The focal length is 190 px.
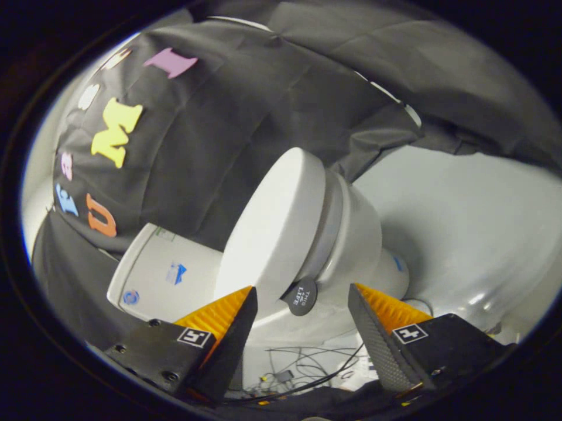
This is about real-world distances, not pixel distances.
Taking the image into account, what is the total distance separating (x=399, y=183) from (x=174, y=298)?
88.4 cm

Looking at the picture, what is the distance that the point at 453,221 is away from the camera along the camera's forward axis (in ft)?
1.100

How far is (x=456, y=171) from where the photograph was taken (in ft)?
1.250

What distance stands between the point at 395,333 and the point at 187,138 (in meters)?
1.021

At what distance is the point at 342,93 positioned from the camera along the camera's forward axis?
68.7 cm

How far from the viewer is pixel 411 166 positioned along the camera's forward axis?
1.997 feet

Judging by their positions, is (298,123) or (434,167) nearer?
(434,167)

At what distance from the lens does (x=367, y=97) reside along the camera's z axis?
677 millimetres

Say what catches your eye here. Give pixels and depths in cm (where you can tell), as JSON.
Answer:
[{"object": "white floor", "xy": [480, 234]}, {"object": "tank", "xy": [158, 275], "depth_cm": 41.9}, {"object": "seat", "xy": [328, 234]}, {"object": "bowl", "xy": [360, 240]}, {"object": "black cloth wall", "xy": [228, 128], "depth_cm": 80.8}]

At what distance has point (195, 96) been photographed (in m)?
0.663

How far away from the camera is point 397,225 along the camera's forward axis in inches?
20.52

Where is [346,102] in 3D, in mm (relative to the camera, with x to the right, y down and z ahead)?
(292, -603, 718)

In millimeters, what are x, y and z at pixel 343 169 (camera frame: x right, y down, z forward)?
(344, -264, 993)

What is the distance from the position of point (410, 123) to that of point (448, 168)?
419 mm

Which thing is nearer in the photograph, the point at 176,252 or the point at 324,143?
the point at 176,252

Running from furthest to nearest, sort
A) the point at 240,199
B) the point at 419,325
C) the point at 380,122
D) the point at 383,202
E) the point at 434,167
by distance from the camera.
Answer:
the point at 240,199 → the point at 380,122 → the point at 383,202 → the point at 434,167 → the point at 419,325

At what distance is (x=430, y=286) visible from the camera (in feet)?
0.984

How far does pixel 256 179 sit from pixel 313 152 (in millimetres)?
345
